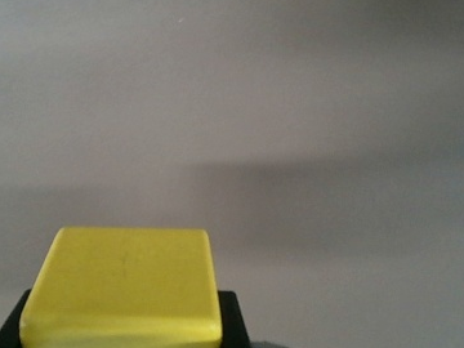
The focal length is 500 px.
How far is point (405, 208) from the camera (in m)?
0.245
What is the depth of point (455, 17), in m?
0.216
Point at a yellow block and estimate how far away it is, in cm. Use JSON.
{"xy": [123, 321], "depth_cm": 12.2}
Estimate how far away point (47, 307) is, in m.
0.125
